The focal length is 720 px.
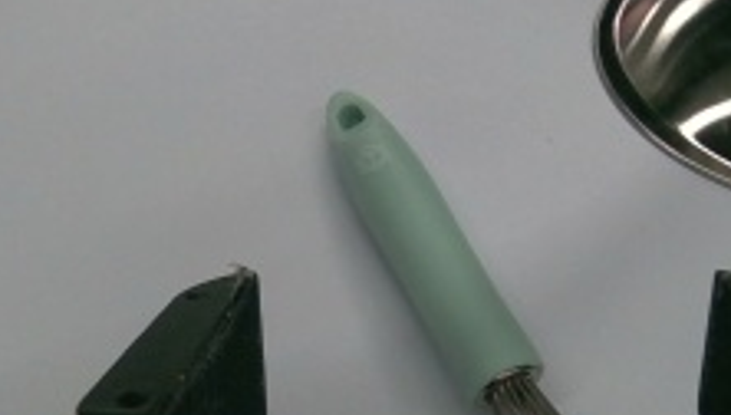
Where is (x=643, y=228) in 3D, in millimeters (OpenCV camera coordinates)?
(92, 7, 231)

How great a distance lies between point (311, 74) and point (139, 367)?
21.5 cm

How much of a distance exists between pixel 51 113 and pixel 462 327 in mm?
174

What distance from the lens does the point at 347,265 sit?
224mm

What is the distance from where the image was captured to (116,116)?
0.266 meters

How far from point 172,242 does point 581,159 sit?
142 mm

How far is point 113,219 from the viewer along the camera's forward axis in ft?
0.776

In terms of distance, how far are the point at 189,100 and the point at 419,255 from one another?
0.119 m

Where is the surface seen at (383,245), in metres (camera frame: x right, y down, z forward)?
(0.006, 0.011, 0.211)

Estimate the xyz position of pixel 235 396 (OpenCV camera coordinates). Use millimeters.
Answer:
(-16, 23, 87)

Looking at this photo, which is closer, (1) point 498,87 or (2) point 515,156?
(2) point 515,156

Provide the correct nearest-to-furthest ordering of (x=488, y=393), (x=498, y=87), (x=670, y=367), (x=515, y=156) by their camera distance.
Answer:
(x=488, y=393) → (x=670, y=367) → (x=515, y=156) → (x=498, y=87)

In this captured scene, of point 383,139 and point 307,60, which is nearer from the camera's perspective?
point 383,139

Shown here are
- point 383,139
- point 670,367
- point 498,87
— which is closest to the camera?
point 670,367

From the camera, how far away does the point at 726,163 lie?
24.6cm

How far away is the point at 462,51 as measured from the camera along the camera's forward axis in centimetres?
28.7

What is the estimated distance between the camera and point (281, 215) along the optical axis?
0.236 metres

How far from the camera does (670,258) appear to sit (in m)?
0.224

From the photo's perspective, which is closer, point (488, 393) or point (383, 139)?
point (488, 393)

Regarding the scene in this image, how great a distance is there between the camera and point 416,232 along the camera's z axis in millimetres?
204

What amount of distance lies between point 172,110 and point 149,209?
46 millimetres

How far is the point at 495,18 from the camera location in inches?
11.81

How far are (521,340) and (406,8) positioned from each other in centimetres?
17.3
